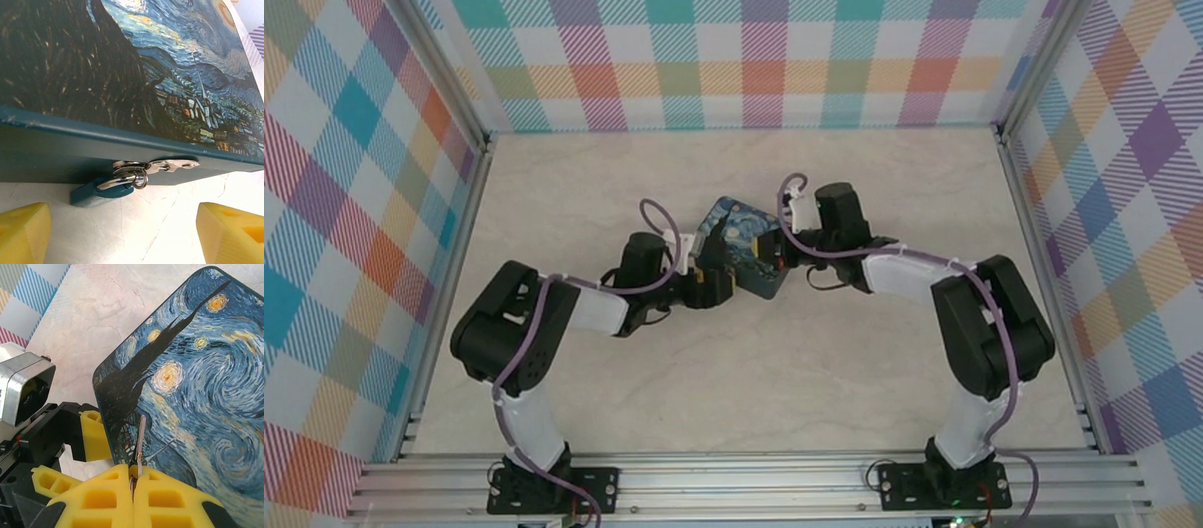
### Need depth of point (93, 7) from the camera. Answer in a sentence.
By my estimate, point (93, 7) is 6 cm from the camera.

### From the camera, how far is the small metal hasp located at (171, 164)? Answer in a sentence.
By my estimate, the small metal hasp located at (171, 164) is 8 cm from the camera.

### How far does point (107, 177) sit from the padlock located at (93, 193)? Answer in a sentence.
The Euclidean distance from the padlock located at (93, 193) to point (107, 177) measures 1 cm.

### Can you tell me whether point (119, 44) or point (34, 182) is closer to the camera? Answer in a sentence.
Of the two, point (119, 44) and point (34, 182), the one nearest the camera is point (119, 44).

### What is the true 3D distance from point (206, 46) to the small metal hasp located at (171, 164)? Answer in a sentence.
The estimated distance from the small metal hasp located at (171, 164) to point (206, 46) is 7 cm.

